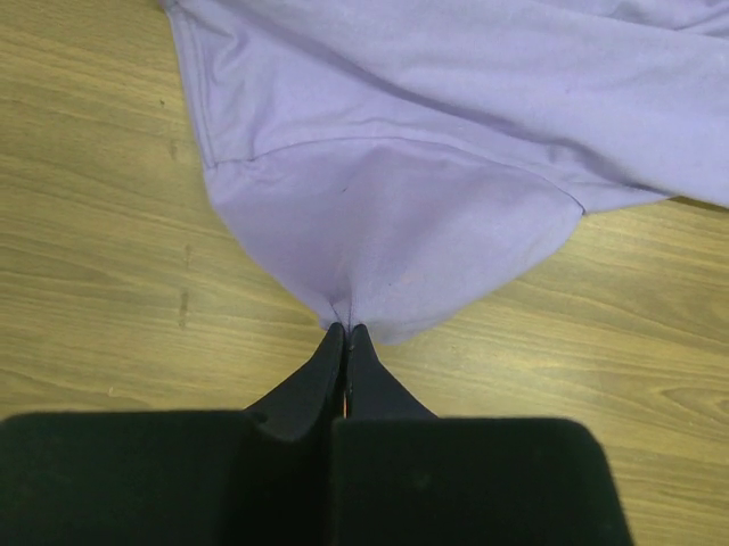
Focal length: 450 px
Tell me if the spot at pixel (x=672, y=342) is farther away than the spot at pixel (x=26, y=60). Yes or no?
Answer: yes
Tell me if the spot at pixel (x=99, y=105) is farther away than the spot at pixel (x=574, y=263). Yes or no?
Answer: no
how far away is the spot at pixel (x=514, y=363) from the camera in this shot
Use a full sentence.
Answer: The distance between the lens and the spot at pixel (x=514, y=363) is 29.6 cm.
does the spot at pixel (x=508, y=317) sit further than 50 cm away from the lens
Yes or no?
Answer: no
is the spot at pixel (x=22, y=180) closer than 50 cm to the camera
Yes or no?
Answer: yes
How far does the spot at pixel (x=99, y=105) sit from the spot at pixel (x=672, y=342)? Use a full sentence.
Answer: The distance separating the spot at pixel (x=672, y=342) and the spot at pixel (x=99, y=105) is roughly 39.1 cm.
What distance is there between the spot at pixel (x=514, y=363) and the spot at pixel (x=508, y=317)? Use a full sentence.
Answer: The direct distance between the spot at pixel (x=514, y=363) and the spot at pixel (x=508, y=317) works out to 3.2 cm.
distance the spot at pixel (x=26, y=60) and the spot at pixel (x=574, y=263)
Use a full sentence.
Answer: Going straight from the spot at pixel (x=26, y=60) to the spot at pixel (x=574, y=263) covers 33.9 cm.
